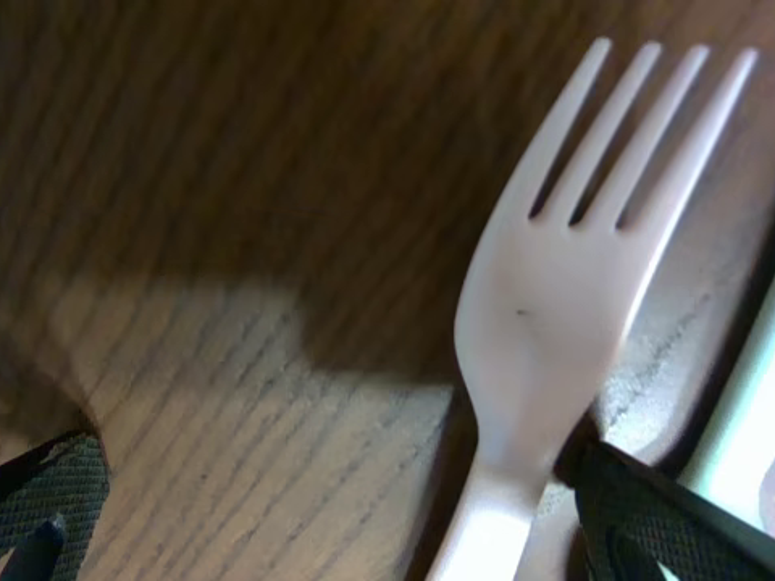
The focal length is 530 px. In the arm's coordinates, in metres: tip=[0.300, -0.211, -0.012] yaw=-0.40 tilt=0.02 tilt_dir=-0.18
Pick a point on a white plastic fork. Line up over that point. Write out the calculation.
White plastic fork: pixel (557, 275)
Where the gripper would land: (331, 469)
Gap right in the picture ≈ 0.033 m
Gap up in the picture ≈ 0.041 m
Picture right, in the arm's axes = (cos(yaw), sin(yaw)) = (cos(-0.40), sin(-0.40)) = (0.921, -0.389)
Picture up, in the arm's axes = (-sin(yaw), cos(yaw)) = (0.389, 0.921)
Move = gap right * picture right + gap up * picture up = 0.033 * (0.921, -0.389) + 0.041 * (0.389, 0.921) = (0.046, 0.025) m
Target = tip + move = (0.300, -0.211) + (0.046, 0.025) = (0.346, -0.186) m
Length of the move = sqrt(0.046^2 + 0.025^2) = 0.052 m
Already lined up (within 0.02 m)? 0.052 >= 0.02, so no
